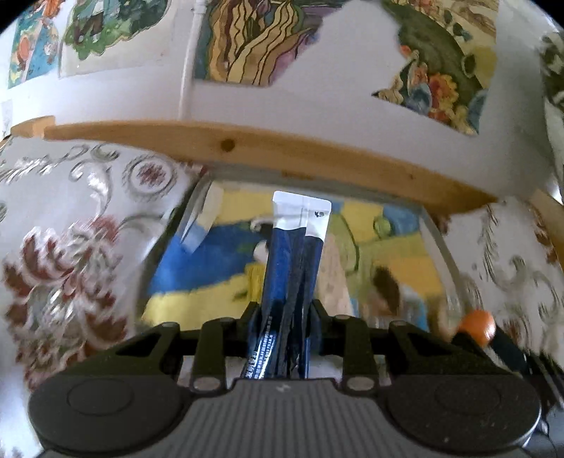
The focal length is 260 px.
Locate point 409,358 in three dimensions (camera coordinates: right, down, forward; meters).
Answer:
(0.037, 0.034, 0.066)

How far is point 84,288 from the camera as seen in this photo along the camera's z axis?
0.190m

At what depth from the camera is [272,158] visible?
352mm

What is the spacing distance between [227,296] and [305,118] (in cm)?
29.7

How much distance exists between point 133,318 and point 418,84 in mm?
520

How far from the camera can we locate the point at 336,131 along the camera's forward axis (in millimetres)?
392

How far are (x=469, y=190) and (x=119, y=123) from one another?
0.585 metres

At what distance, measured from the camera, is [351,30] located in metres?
0.293

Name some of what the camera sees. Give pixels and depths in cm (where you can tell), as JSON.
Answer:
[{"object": "clear tray", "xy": [196, 211]}, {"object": "tangerine", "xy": [477, 326], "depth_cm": 15.3}, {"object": "wooden rail", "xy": [246, 145], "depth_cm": 34.1}]

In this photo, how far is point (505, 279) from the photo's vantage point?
0.257 m

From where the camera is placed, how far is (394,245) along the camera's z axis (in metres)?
0.355

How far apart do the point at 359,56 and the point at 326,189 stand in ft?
0.753

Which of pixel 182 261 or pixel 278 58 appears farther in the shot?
pixel 278 58

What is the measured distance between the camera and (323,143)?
1.126ft

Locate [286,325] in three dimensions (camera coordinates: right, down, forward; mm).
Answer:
(1, 44, 139)

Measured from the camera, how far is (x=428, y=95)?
347 millimetres

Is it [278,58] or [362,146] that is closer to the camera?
[278,58]
